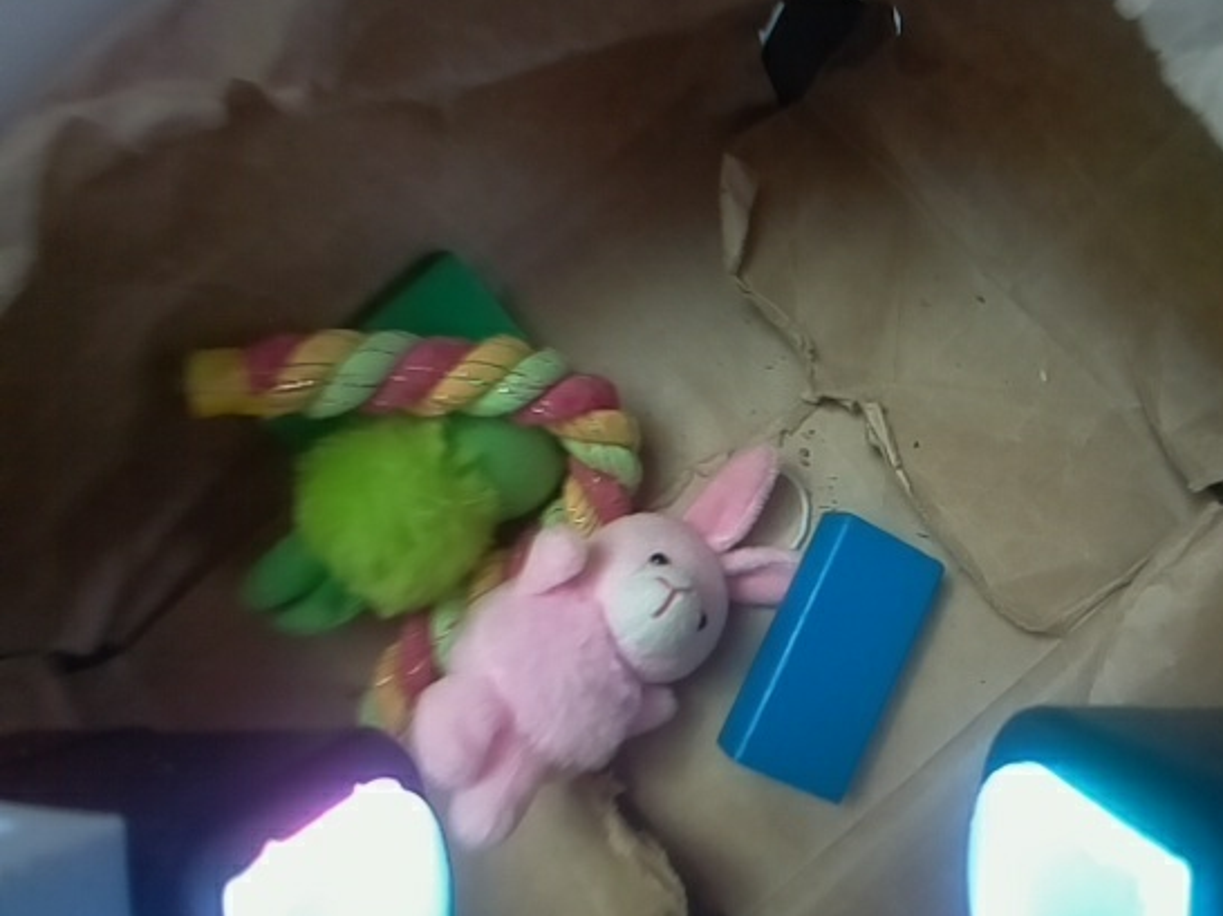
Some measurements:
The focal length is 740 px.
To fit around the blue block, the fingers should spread 3.2 centimetres.
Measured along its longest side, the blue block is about 6.2 centimetres.
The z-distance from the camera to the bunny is 15.4 centimetres.
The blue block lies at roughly 17.2 centimetres from the camera.
